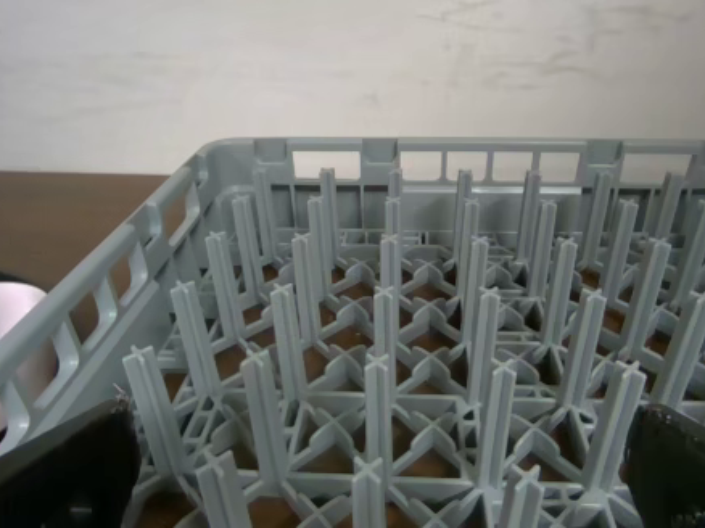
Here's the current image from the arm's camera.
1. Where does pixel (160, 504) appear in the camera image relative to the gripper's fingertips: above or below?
Below.
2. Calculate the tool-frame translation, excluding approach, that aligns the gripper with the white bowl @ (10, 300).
Left by 25.0 cm and down by 11.1 cm.
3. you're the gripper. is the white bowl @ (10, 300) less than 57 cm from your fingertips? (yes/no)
Yes.
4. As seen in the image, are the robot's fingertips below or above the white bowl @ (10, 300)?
Below.
